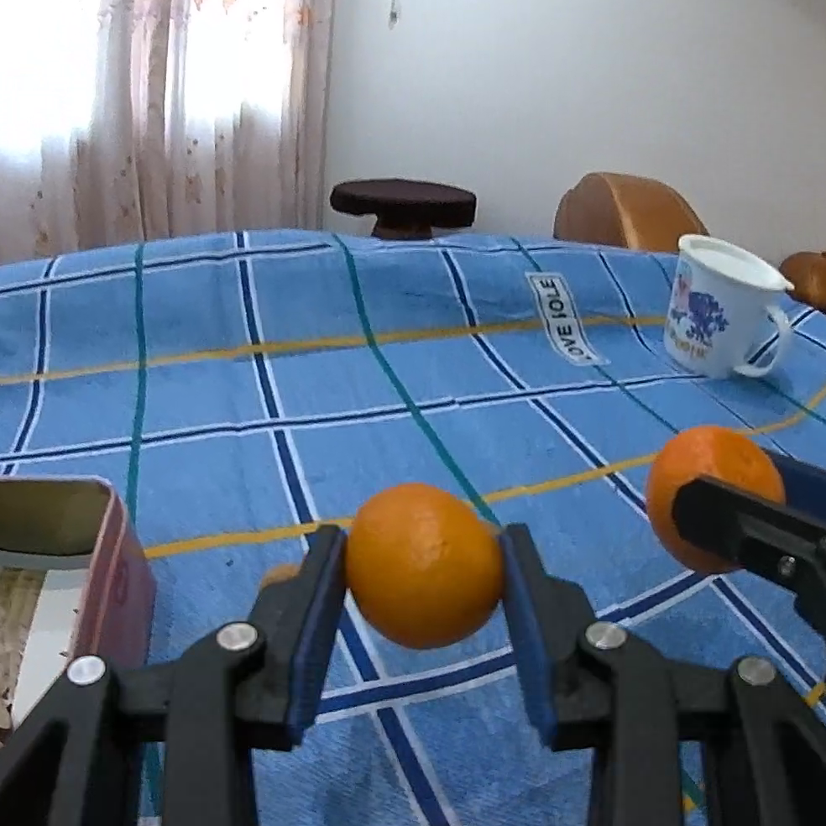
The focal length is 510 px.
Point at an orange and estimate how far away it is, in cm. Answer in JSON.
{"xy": [420, 556], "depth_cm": 10.3}
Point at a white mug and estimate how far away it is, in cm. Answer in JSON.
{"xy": [723, 291], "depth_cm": 33.1}
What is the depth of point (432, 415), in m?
0.285
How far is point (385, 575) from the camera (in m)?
0.103
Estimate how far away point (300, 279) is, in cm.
34.1
